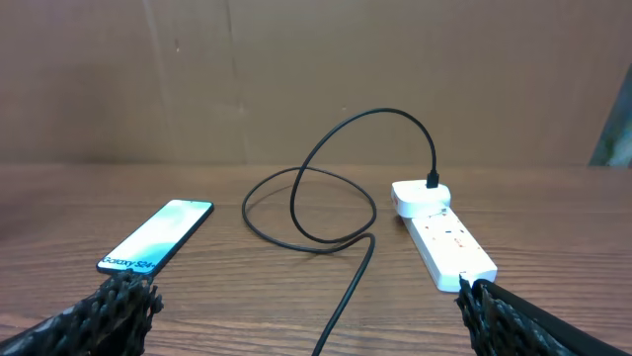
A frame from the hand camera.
fingers to the phone at pixel column 145, row 250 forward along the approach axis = 25 cm
the phone at pixel column 145, row 250 left-right relation to gripper = left
